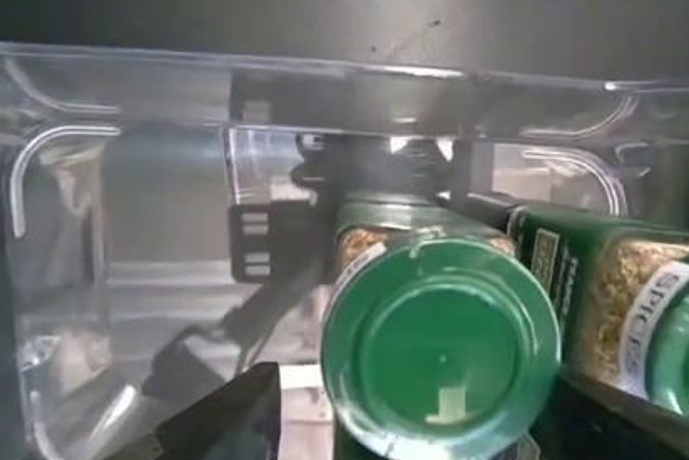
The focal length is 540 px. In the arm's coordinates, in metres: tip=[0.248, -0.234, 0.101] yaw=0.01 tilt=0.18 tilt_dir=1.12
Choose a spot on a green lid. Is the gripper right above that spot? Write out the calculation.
Green lid: at (442, 327)
Where the gripper would land: (417, 386)
Offset right in the image ≈ 0.001 m
Offset up in the image ≈ 0.016 m
Image right, in the arm's axes = (cos(yaw), sin(yaw)) = (cos(0.01), sin(0.01)) = (1.000, 0.010)
Image up, in the arm's axes = (-sin(yaw), cos(yaw)) = (-0.010, 1.000)
Move = offset right · image right + offset up · image up = 0.001 · (1.000, 0.010) + 0.016 · (-0.010, 1.000) = (0.001, 0.016) m
Goal = tip + move = (0.248, -0.234) + (0.001, 0.016) = (0.249, -0.218) m
Distance to move = √(0.001² + 0.016²) = 0.016 m
Lined up (within 0.02 m)? 0.016 < 0.02, so yes
